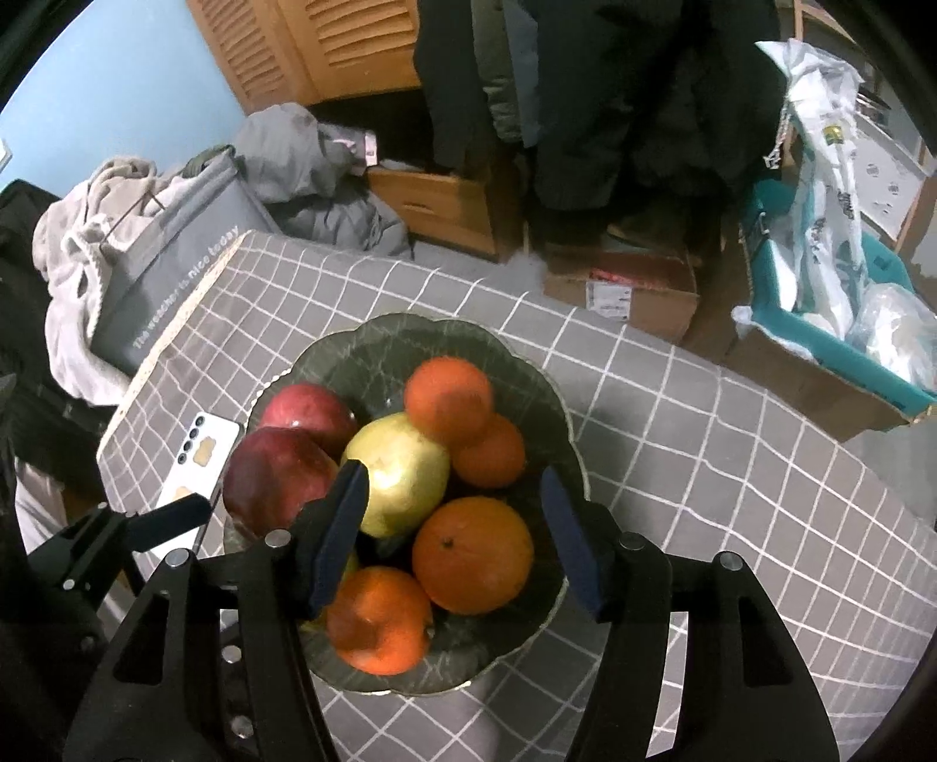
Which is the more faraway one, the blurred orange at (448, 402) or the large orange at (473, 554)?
Probably the blurred orange.
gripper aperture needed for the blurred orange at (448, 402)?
My estimate is 4.8 centimeters.
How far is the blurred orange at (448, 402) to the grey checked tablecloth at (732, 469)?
Around 18.2 centimeters.
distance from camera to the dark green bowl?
The dark green bowl sits about 20.5 centimeters away.
